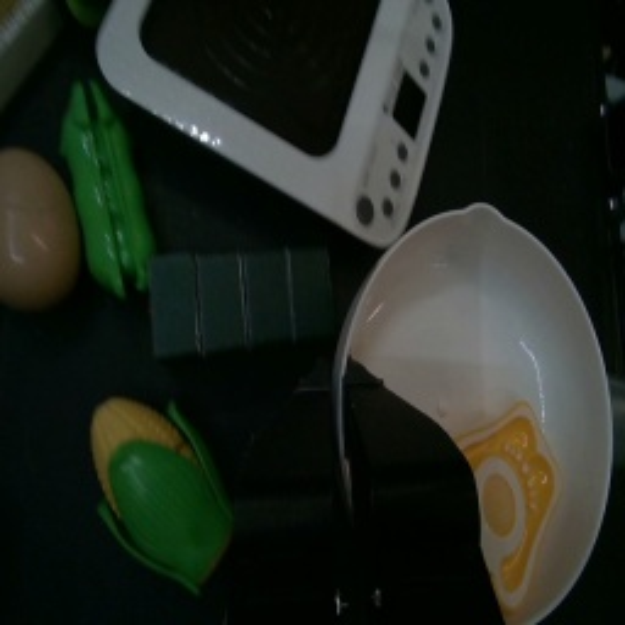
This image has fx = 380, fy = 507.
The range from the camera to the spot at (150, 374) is 0.200 m.
